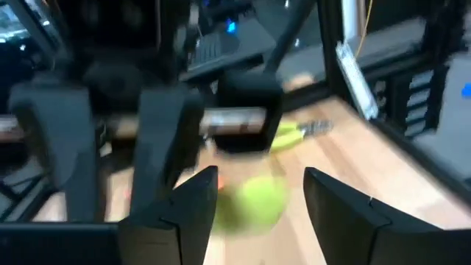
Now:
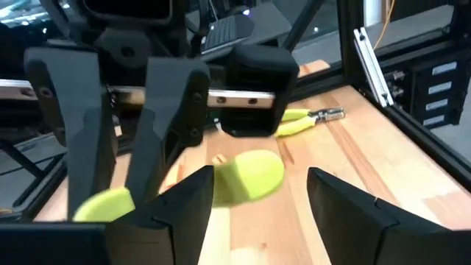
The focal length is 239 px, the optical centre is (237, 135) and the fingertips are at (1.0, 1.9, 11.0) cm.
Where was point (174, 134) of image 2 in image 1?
[170, 162]
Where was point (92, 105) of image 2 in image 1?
[84, 142]
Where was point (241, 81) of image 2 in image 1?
[231, 104]
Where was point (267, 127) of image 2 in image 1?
[259, 148]
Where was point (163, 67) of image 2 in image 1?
[156, 100]
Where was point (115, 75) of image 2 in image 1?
[104, 105]
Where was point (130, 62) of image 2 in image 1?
[120, 93]
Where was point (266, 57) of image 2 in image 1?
[255, 86]
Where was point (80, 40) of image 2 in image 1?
[67, 74]
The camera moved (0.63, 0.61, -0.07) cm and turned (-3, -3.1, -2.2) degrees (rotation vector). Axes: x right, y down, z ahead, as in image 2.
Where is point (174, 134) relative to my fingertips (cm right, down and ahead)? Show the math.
In image 1: (170, 162)
Lens distortion: small
Corrected for the turn = (170, 162) rotated by (3, 3.1, 2.2) degrees = (183, 147)
Parallax in y = 147 - 134 = 13 px
Pixels from centre = 147 - 135 = 12 px
Depth = (focal length · move down - pixels from centre · move ahead) / parallax = (239 · 0.61 - 12 · (-0.07)) / 13 = (145.79 - (-0.84)) / 13 = 146.63 / 13 = 11.3 cm
Right of the camera = (x - centre x) · depth / focal length = (174 - 237) · 11.3 / 239 = -3.0 cm
Down from the camera = (y - centre y) · depth / focal length = (134 - 135) · 11.3 / 239 = 0.0 cm
From the fingertips = (right, down, depth) - fingertips = (-3.0, 0.0, 11.3) - (1.0, 1.9, 11.0) = (-4.0, -1.9, 0.3) cm
Between the fingers? maybe
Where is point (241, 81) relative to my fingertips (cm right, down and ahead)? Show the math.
In image 1: (231, 104)
Lens distortion: small
Corrected for the turn = (231, 104) rotated by (3, 3.1, 2.2) degrees = (245, 91)
Parallax in y = 91 - 81 = 10 px
Pixels from centre = 91 - 135 = -44 px
Depth = (focal length · move down - pixels from centre · move ahead) / parallax = (239 · 0.61 - (-44) · (-0.07)) / 10 = (145.79 - 3.08) / 10 = 142.71 / 10 = 14.3 cm
Right of the camera = (x - centre x) · depth / focal length = (241 - 237) · 14.3 / 239 = 0.2 cm
Down from the camera = (y - centre y) · depth / focal length = (81 - 135) · 14.3 / 239 = -3.2 cm
From the fingertips = (right, down, depth) - fingertips = (0.2, -3.2, 14.3) - (1.0, 1.9, 11.0) = (-0.8, -5.1, 3.3) cm
Between the fingers? no
